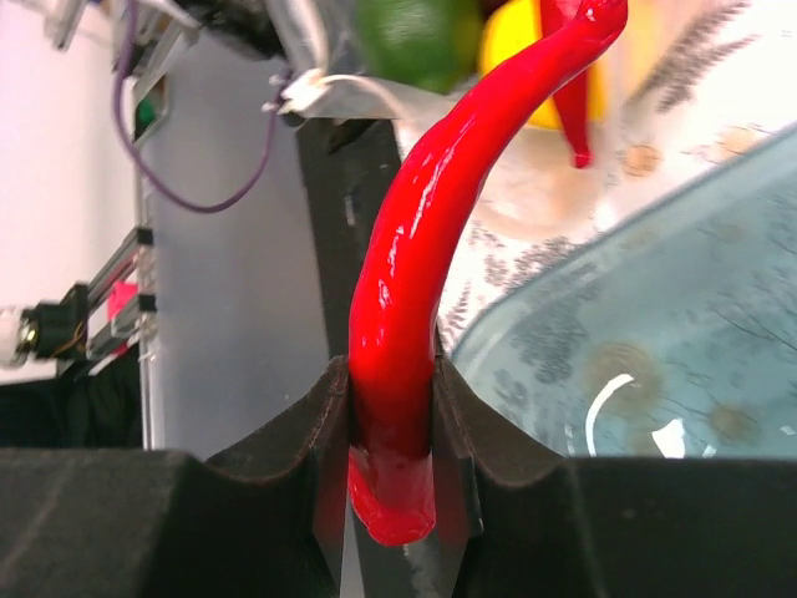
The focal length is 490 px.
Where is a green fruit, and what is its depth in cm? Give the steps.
Location: (416, 42)
Edge pixels: (361, 46), (478, 46)
Apparent size = 478 - 361 = 117 px
True size: about 5.7 cm
Distance = focal length * true size / apparent size = 490 * 5.7 / 117 = 23.9 cm
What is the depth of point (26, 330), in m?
0.858
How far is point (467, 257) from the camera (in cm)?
33.1
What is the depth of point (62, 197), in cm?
194.0
